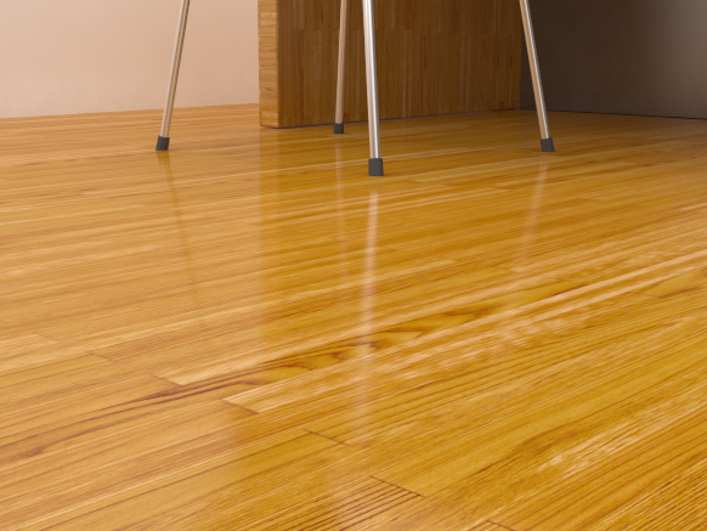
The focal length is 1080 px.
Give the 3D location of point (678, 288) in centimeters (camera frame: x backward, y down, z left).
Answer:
(-70, 1, -21)

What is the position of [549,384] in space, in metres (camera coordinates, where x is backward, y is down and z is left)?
(-0.50, 0.06, -0.09)

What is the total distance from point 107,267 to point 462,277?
0.25 m

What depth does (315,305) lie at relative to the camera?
65 centimetres

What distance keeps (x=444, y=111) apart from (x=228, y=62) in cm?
59

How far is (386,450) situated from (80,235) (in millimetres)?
516

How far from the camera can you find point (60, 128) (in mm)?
1881

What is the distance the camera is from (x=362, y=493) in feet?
1.26

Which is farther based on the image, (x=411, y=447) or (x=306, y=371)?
(x=306, y=371)

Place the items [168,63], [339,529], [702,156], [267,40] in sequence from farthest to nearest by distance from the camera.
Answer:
[168,63] → [267,40] → [702,156] → [339,529]

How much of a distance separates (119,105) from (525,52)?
2.90 ft

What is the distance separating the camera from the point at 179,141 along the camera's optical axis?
1646mm

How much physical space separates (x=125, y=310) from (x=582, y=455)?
0.31 metres

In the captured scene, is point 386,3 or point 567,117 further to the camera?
point 567,117

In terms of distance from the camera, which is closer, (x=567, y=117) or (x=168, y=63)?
(x=567, y=117)

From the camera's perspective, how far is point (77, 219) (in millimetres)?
948

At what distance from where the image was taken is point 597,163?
1.37 metres

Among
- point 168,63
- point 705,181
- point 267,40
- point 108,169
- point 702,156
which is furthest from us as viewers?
point 168,63

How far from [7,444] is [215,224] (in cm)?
51

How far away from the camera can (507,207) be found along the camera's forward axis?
3.35ft

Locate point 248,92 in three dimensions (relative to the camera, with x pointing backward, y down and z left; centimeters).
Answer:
(-256, -41, 25)

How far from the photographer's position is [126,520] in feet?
1.18

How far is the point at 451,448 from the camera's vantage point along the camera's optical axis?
1.40 ft
